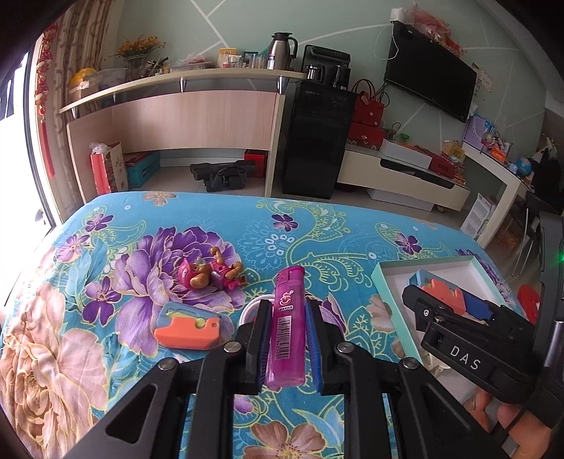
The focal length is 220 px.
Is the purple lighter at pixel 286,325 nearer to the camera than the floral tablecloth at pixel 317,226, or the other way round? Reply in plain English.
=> The purple lighter is closer.
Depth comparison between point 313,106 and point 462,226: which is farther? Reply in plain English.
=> The farther one is point 462,226.
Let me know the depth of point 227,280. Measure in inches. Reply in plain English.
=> Close to 9.9 in.
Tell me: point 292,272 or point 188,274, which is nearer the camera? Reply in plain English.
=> That's point 292,272.
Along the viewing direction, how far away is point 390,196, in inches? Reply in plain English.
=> 57.7 in.
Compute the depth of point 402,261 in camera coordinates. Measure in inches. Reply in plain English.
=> Estimated at 11.9 in.
